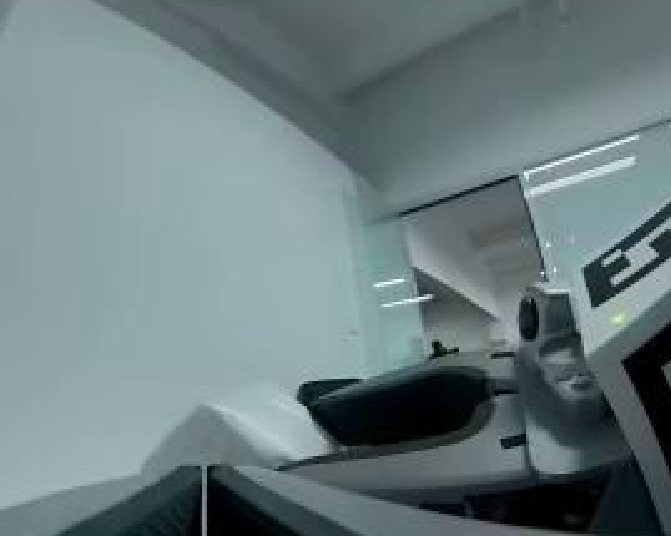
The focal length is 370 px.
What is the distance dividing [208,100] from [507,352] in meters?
1.532

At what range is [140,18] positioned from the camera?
138.9 cm

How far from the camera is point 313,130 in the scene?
251.9 centimetres

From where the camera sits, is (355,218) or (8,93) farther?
(355,218)

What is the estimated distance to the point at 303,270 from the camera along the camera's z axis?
1696 millimetres

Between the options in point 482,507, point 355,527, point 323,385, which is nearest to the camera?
point 355,527

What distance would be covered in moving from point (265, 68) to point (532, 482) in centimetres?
253.7

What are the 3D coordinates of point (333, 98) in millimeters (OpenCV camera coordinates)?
(31, -1348, 2958)

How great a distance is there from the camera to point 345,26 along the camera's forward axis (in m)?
2.523

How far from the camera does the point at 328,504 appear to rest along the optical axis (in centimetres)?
8.1

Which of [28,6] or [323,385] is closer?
[28,6]

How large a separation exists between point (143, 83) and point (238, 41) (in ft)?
3.641

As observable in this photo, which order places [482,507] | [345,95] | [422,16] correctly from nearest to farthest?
1. [482,507]
2. [422,16]
3. [345,95]

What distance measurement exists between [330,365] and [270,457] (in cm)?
160.8

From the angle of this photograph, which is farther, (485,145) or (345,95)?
(345,95)

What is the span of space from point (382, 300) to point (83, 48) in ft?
6.548

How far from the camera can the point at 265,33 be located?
7.530 feet

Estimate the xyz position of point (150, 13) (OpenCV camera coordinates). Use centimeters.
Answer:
(-78.4, -124.4, 145.6)

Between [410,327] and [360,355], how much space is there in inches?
28.52

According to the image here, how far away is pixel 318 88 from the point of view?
2.746m

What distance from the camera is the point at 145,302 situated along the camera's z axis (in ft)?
3.064

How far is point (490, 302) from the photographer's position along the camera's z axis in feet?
14.703

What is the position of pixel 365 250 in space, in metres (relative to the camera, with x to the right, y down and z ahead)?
(0.180, -0.104, 2.328)
